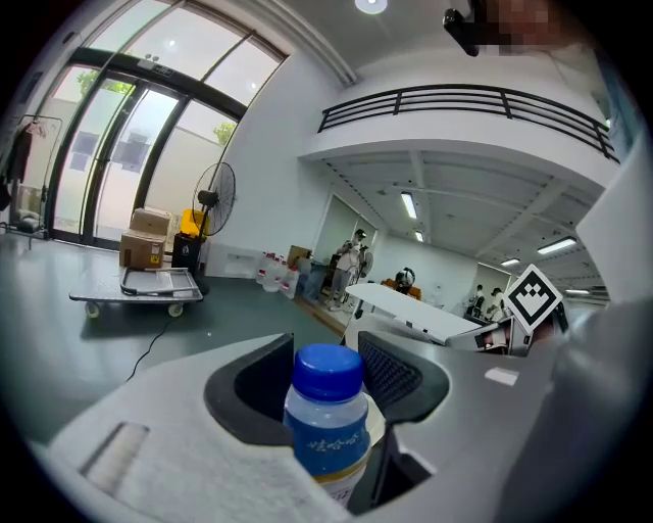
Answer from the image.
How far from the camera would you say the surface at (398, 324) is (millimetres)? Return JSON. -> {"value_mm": 454}
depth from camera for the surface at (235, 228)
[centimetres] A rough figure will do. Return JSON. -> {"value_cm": 231}
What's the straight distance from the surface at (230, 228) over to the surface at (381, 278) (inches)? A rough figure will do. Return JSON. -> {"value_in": 264}
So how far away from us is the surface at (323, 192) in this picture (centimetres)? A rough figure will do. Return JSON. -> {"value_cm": 360}
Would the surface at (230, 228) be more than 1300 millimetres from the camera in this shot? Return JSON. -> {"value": true}
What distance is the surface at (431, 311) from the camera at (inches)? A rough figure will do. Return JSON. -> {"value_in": 36}
